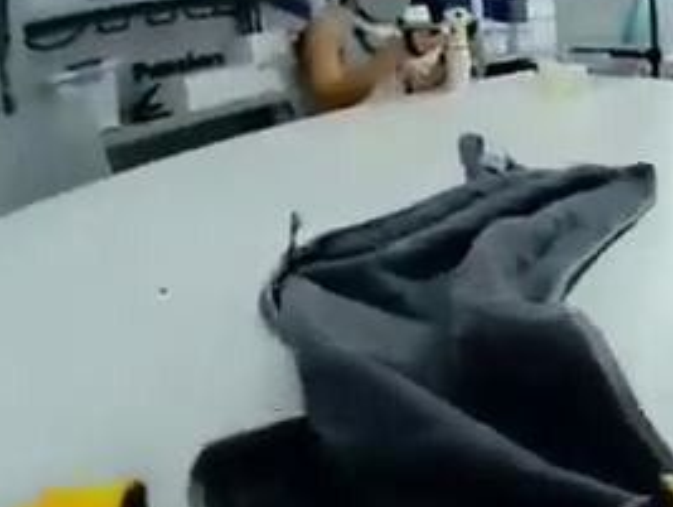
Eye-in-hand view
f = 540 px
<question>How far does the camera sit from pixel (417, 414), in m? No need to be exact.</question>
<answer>Estimated at 0.2 metres.</answer>
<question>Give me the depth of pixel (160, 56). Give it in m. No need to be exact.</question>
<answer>Somewhere near 2.4 metres.</answer>
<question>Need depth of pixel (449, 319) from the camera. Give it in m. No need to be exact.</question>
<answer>Looks like 0.3 metres.</answer>
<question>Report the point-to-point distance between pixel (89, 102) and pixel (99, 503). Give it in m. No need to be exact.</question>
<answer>It comes to 2.1 metres.</answer>
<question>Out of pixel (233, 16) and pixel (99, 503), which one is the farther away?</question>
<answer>It would be pixel (233, 16).</answer>
